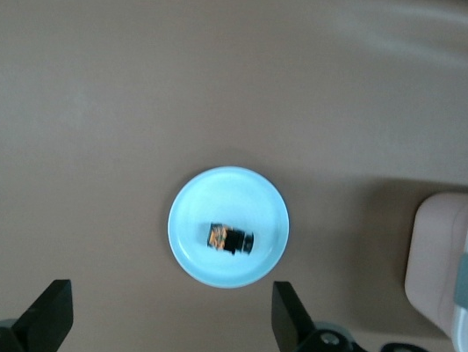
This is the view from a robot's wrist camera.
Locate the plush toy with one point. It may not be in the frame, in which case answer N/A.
N/A
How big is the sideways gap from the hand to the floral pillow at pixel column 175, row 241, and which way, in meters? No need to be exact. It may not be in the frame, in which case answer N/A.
N/A
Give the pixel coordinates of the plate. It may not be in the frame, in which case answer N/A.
column 217, row 199
